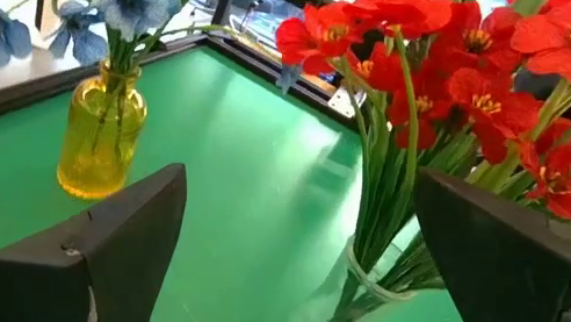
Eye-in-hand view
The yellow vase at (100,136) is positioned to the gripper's left.
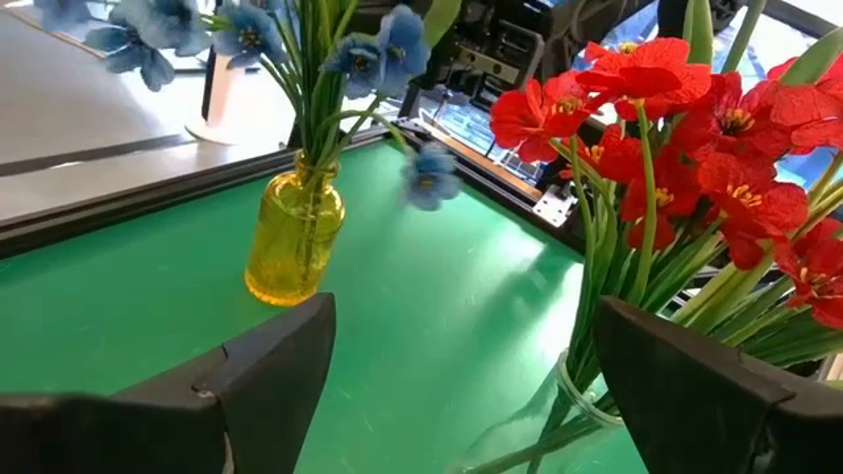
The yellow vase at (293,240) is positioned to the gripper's left.
